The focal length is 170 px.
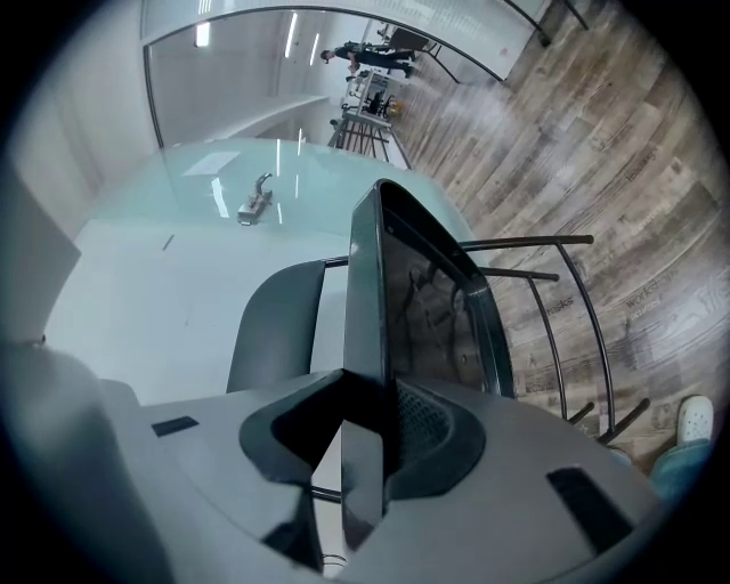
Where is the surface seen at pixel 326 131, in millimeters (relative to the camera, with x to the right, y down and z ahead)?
(-880, -3823, 3242)

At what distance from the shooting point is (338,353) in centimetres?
49.3

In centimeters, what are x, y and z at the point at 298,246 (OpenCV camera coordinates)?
(-25.1, -16.6, 63.2)

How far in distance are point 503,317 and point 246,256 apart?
1050 mm

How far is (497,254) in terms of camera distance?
66.6cm

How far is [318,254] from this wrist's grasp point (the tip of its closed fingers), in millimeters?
590

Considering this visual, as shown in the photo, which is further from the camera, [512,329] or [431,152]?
[431,152]

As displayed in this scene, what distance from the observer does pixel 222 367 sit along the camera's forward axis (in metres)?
0.38

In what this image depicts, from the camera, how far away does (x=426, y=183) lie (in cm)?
107.7

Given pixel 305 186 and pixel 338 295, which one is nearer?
pixel 338 295

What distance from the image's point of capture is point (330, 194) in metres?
0.75

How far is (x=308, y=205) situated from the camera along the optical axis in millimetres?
677

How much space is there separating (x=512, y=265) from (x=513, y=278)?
6.0cm

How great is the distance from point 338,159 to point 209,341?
114.3 cm

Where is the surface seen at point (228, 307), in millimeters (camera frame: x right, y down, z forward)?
(-421, 55, 457)

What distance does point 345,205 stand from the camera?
750 mm

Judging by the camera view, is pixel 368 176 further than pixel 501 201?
Yes

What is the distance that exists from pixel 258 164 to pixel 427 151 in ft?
4.95

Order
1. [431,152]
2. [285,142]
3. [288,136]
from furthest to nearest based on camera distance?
[288,136] → [431,152] → [285,142]

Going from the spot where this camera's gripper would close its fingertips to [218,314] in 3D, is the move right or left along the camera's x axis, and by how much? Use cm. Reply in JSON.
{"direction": "left", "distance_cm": 44.1}

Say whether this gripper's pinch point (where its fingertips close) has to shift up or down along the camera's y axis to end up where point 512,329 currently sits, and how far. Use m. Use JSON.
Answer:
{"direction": "down", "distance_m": 0.106}

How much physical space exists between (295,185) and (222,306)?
2.040ft

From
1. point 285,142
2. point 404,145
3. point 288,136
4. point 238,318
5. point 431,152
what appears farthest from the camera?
point 288,136

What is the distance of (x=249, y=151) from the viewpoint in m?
0.76

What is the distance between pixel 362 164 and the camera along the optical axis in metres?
0.95

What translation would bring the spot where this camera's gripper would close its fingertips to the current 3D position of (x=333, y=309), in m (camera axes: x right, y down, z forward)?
(-0.090, 0.012, 0.448)

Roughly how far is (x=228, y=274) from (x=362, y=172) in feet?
2.91
